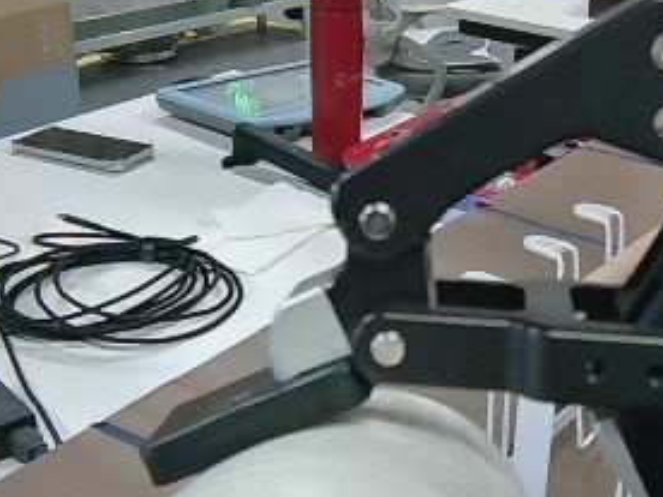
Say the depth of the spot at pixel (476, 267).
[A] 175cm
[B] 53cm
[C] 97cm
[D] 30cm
[C]
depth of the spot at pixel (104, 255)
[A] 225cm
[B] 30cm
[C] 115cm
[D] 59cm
[C]
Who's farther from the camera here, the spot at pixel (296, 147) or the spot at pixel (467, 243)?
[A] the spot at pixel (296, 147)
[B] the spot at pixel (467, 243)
[A]
